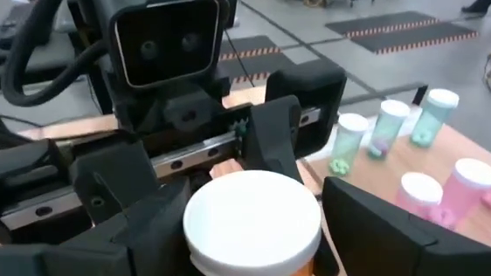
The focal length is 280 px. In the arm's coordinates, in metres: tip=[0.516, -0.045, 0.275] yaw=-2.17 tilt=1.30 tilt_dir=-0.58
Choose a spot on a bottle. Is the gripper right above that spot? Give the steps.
Bottle: pixel (441, 103)
Where the gripper would land: (257, 189)
Gap right in the picture ≈ 0.199 m
Gap up in the picture ≈ 0.176 m
Picture right, in the arm's axes = (cos(yaw), sin(yaw)) = (cos(-2.17), sin(-2.17)) = (-0.564, -0.826)
Picture up, in the arm's axes = (-sin(yaw), cos(yaw)) = (0.826, -0.564)
Move = gap right * picture right + gap up * picture up = 0.199 * (-0.564, -0.826) + 0.176 * (0.826, -0.564) = (0.033, -0.264) m
Goal = tip + move = (0.516, -0.045) + (0.033, -0.264) = (0.549, -0.309) m
Length of the move = sqrt(0.033^2 + (-0.264)^2) = 0.266 m
Lined up (within 0.02 m)? 0.266 >= 0.02, so no
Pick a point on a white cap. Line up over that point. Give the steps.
White cap: pixel (251, 221)
Where the gripper would land: (257, 189)
Gap right in the picture ≈ -0.004 m
Gap up in the picture ≈ -0.024 m
Picture right, in the arm's axes = (cos(yaw), sin(yaw)) = (cos(-2.17), sin(-2.17)) = (-0.564, -0.826)
Picture up, in the arm's axes = (-sin(yaw), cos(yaw)) = (0.826, -0.564)
Move = gap right * picture right + gap up * picture up = -0.004 * (-0.564, -0.826) + (-0.024) * (0.826, -0.564) = (-0.018, 0.017) m
Goal = tip + move = (0.516, -0.045) + (-0.018, 0.017) = (0.498, -0.028) m
Length of the move = sqrt((-0.018)^2 + 0.017^2) = 0.025 m
Lined up before the move (within 0.02 m)? 0.025 >= 0.02, so no
